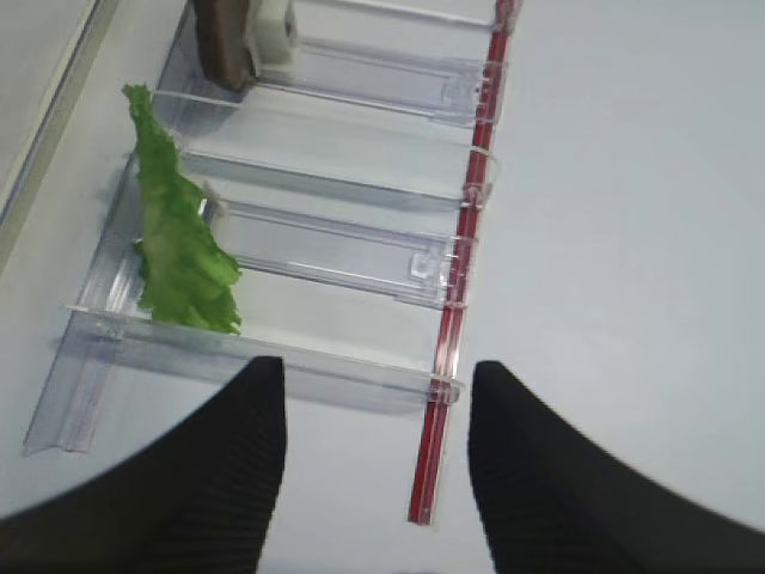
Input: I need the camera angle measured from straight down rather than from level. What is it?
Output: About 16 deg
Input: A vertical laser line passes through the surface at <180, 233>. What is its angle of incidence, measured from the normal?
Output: About 60 deg
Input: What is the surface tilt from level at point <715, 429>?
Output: About 0 deg
